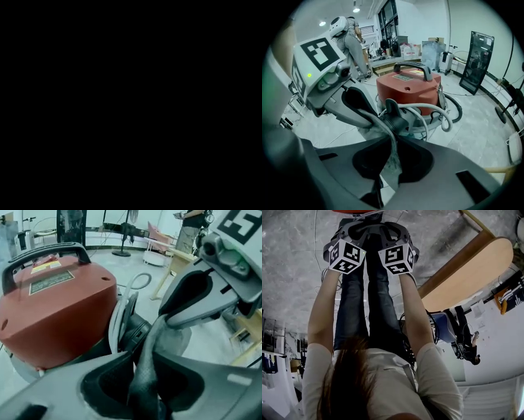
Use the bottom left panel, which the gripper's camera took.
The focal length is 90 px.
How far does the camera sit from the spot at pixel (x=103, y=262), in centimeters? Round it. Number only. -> 124
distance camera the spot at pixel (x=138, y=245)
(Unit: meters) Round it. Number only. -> 2.21
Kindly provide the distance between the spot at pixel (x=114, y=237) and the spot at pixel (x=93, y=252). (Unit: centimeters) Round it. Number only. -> 71
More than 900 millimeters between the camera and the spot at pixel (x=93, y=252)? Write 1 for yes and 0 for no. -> 1
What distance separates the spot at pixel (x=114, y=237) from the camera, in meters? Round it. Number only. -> 1.74
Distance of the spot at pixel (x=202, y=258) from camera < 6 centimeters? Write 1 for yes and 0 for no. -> 0
